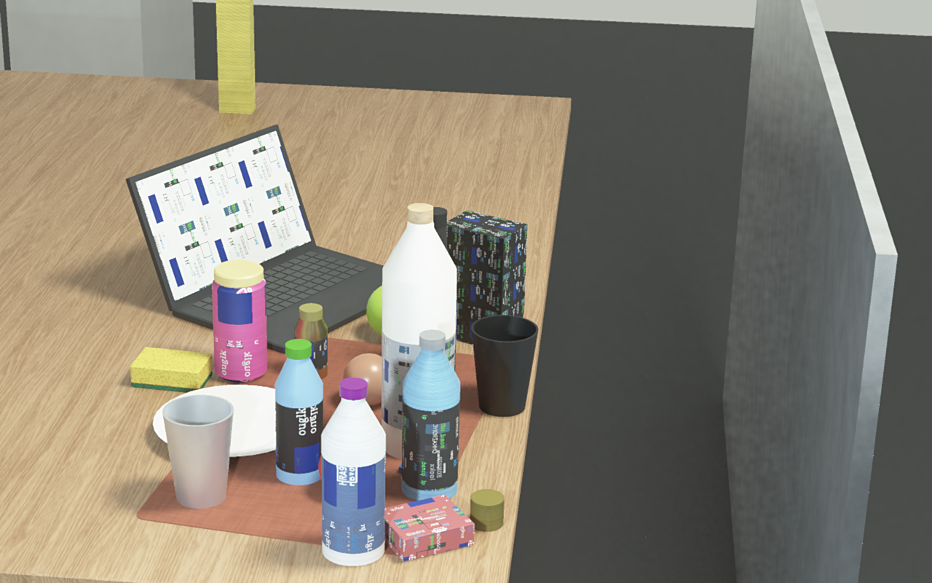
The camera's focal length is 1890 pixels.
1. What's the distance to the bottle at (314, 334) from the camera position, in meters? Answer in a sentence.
Looking through the camera, the bottle at (314, 334) is about 2.46 m away.
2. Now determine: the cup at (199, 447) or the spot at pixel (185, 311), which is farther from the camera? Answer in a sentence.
Comparing the spot at pixel (185, 311) and the cup at (199, 447), the more distant object is the spot at pixel (185, 311).
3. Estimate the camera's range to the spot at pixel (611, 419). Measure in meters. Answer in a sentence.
The range from the camera to the spot at pixel (611, 419) is 3.83 m.
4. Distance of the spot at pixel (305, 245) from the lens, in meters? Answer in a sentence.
From where the picture was taken, the spot at pixel (305, 245) is about 2.88 m away.
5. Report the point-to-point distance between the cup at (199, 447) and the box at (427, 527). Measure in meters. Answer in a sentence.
The distance from the cup at (199, 447) to the box at (427, 527) is 0.28 m.
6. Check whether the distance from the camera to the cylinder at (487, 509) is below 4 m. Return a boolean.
True
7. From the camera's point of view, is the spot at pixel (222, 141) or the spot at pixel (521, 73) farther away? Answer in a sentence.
Between the spot at pixel (521, 73) and the spot at pixel (222, 141), the greater distance from the camera belongs to the spot at pixel (521, 73).
